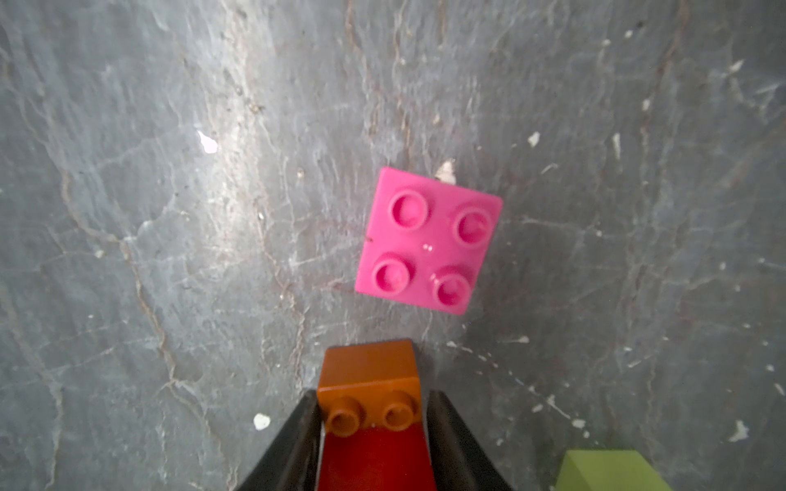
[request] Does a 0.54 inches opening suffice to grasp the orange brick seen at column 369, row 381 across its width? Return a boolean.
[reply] False
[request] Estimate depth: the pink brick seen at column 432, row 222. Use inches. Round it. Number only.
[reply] 3
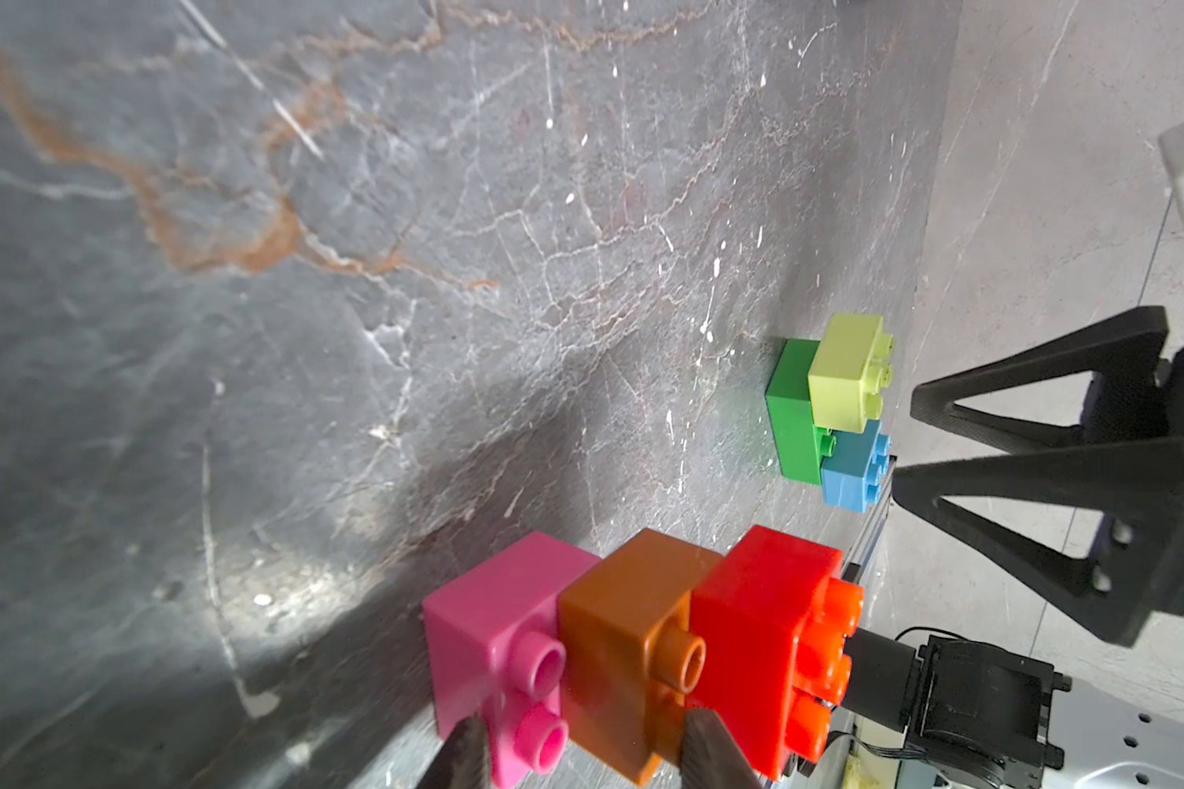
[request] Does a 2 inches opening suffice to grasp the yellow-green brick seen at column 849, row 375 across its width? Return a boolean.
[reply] True
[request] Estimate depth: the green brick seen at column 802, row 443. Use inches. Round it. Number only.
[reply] 9
